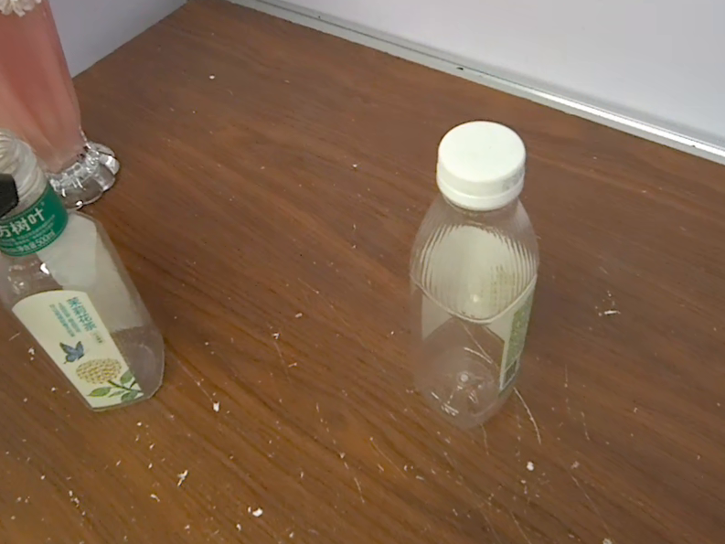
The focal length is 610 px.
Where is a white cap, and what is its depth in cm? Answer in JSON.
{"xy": [477, 149], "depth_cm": 29.2}
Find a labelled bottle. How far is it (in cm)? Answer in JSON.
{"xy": [477, 256], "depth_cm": 31.0}
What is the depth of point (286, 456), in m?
0.42
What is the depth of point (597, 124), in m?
0.61
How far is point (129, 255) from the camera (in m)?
0.56
